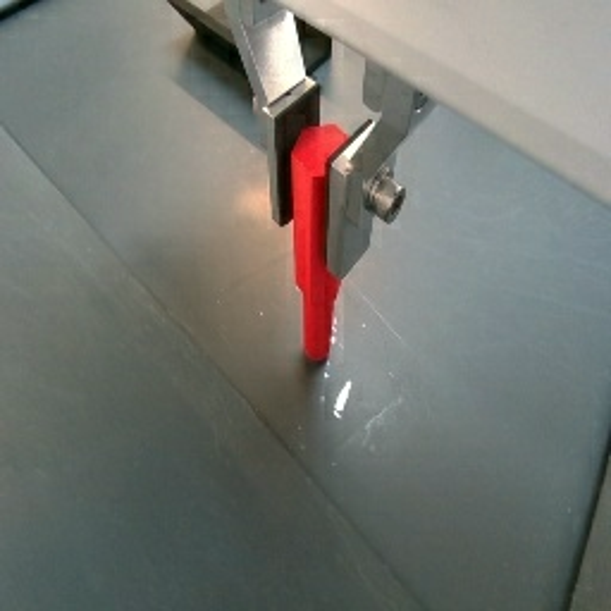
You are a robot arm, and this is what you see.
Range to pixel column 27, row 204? 21.6 cm
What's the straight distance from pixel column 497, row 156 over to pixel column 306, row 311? 20.0 cm
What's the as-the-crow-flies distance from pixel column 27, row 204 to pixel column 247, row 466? 17.7 cm
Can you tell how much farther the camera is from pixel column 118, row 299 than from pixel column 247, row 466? 3.8 cm
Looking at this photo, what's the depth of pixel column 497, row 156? 28.3 cm
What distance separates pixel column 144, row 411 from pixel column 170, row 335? 5.2 cm
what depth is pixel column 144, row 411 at 14.9 cm
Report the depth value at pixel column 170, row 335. 19.7 cm
